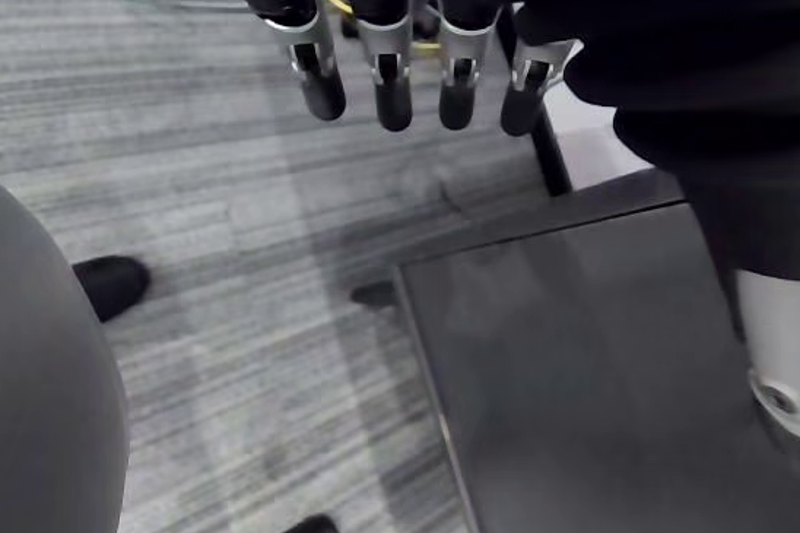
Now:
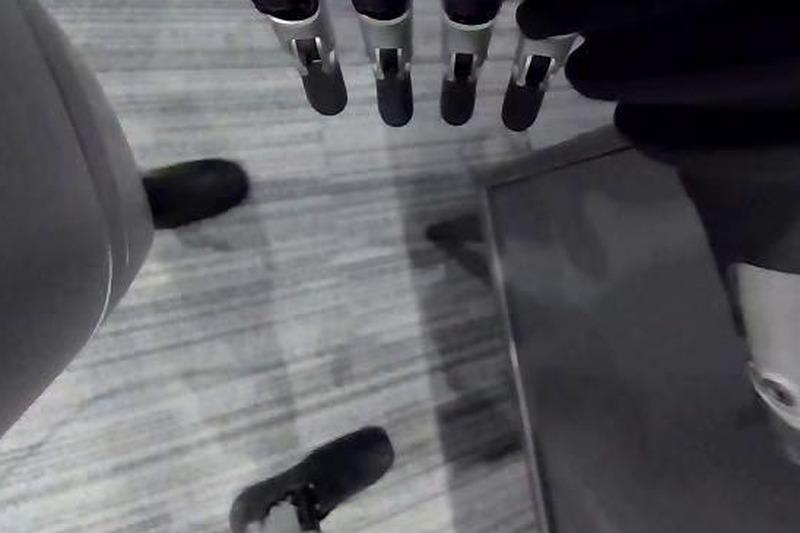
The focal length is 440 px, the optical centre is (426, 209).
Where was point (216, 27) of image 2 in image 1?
[99, 115]
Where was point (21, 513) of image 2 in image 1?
out of view
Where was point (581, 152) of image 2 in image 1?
[471, 238]
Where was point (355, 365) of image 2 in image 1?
[289, 453]
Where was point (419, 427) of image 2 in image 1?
[366, 503]
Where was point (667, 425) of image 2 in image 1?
[582, 495]
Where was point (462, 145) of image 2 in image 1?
[377, 203]
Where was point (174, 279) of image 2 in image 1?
hidden
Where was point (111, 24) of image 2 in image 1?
out of view
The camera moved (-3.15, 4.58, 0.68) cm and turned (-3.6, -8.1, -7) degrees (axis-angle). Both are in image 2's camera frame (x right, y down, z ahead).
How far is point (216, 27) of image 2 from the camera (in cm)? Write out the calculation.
Match in image 1: (99, 115)
Lens distortion: small
Without the rotation = (99, 115) rotated by (3.6, 8.1, 7) degrees = (196, 62)
Shift in y = 62 - 27 = 35 px
Pixels from centre = 62 - 209 = -147 px
Depth = (focal length × move down - pixels from centre × move ahead) / shift = (440 × 4.58 - (-147) × 0.68) / 35 = (2015.2 - (-99.96)) / 35 = 2115.16 / 35 = 60.4 cm
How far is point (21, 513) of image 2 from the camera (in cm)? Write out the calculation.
Match in image 1: out of view, so can't triangulate
Estimated depth ≈ 48.8 cm
